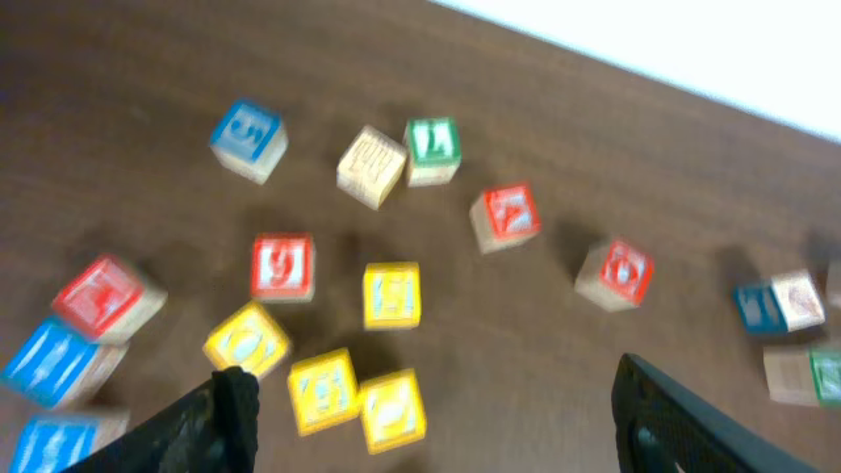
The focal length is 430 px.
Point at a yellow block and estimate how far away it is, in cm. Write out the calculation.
Location: (389, 393)
Opposite edges: (383, 377), (400, 446)
Apparent size = √((400 - 383)² + (446 - 377)²) = 71 px
True size ≈ 3.6 cm
Distance = focal length × true size / apparent size = 430 × 3.6 / 71 = 21.8 cm
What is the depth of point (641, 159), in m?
0.329
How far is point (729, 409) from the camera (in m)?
0.285
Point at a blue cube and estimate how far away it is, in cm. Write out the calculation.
Location: (250, 142)
Opposite edges: (234, 171), (265, 109)
Apparent size = √((265 - 234)² + (171 - 109)²) = 69 px
True size ≈ 4.4 cm
Distance = focal length × true size / apparent size = 430 × 4.4 / 69 = 27.4 cm
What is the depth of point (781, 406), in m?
0.291
